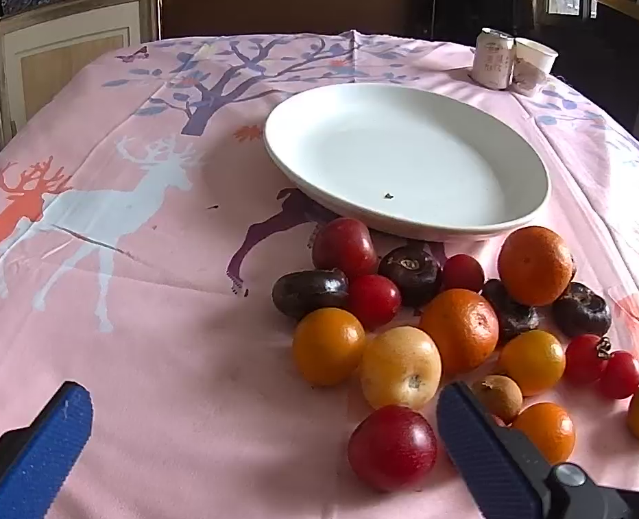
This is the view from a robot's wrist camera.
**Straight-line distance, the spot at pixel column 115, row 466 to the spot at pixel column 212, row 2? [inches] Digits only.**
53.1

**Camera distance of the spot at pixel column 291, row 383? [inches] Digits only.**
8.4

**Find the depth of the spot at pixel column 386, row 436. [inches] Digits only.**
6.3

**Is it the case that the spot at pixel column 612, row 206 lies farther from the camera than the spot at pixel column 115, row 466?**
Yes

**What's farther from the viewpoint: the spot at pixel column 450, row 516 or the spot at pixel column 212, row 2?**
spot at pixel column 212, row 2

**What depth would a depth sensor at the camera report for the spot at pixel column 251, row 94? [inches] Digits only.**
19.4

